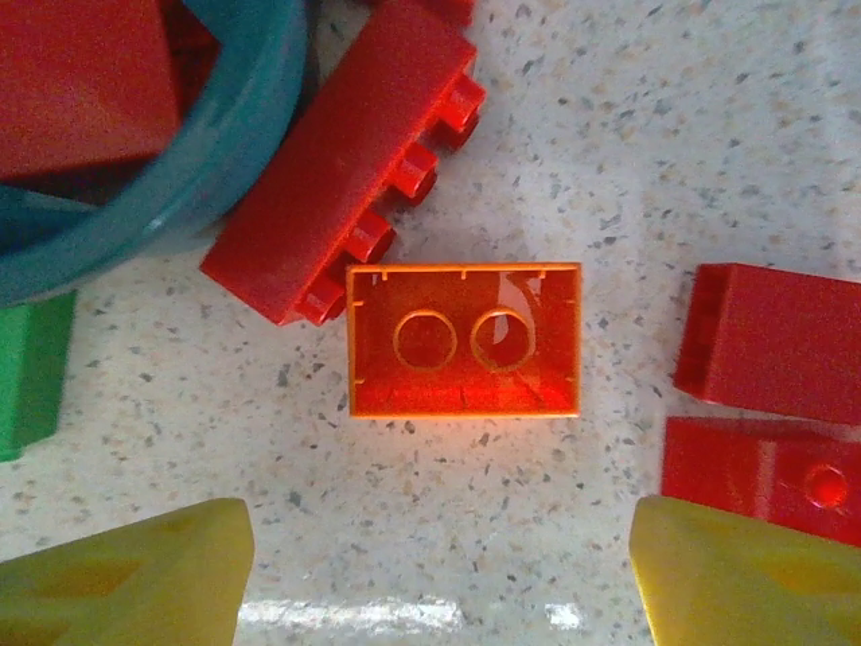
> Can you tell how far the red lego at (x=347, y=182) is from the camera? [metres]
around 0.097 m
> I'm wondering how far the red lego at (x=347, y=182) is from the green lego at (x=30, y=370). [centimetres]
around 8.8 cm
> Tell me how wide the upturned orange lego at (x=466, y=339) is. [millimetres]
around 31 mm
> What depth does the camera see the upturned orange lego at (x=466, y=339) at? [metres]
around 0.112 m
